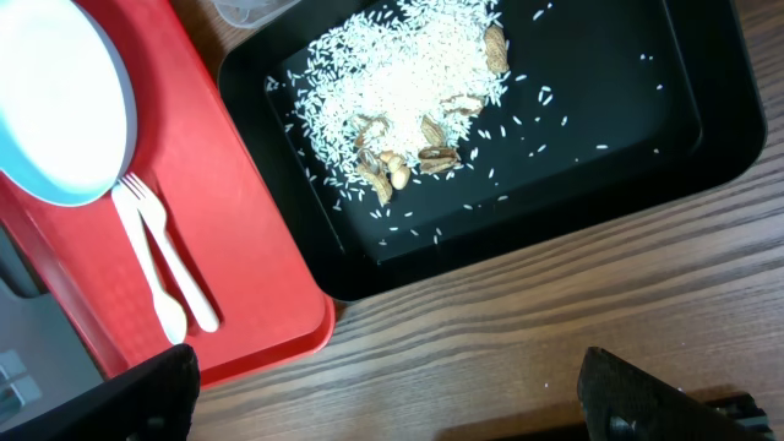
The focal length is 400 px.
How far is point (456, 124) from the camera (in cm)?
26.1
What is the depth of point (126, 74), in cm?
30.8
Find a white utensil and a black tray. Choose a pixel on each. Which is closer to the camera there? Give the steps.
White utensil: pixel (151, 208), depth ≈ 34.8 cm
Black tray: pixel (681, 132), depth ≈ 23.1 cm
Comparison: 23.1 < 34.8
Answer: black tray
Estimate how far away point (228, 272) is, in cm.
35.3
